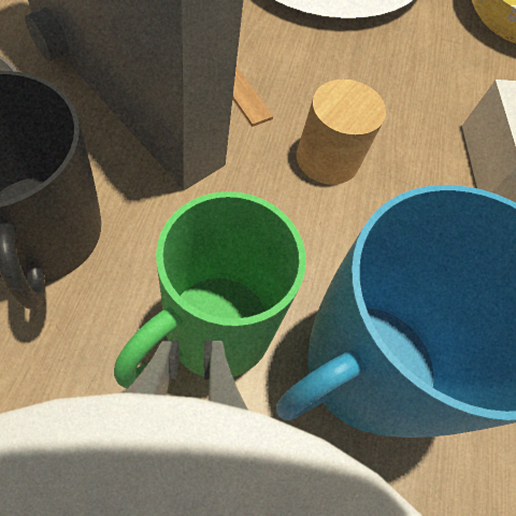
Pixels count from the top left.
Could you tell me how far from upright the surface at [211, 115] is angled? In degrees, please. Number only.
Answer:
0
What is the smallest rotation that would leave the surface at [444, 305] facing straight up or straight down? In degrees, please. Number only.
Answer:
83
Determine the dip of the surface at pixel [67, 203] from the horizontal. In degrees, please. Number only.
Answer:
89
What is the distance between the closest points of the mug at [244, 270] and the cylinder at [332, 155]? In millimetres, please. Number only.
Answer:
99
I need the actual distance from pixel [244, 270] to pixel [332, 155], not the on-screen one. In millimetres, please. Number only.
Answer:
104
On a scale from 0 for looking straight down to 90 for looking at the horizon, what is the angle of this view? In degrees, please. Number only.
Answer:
28
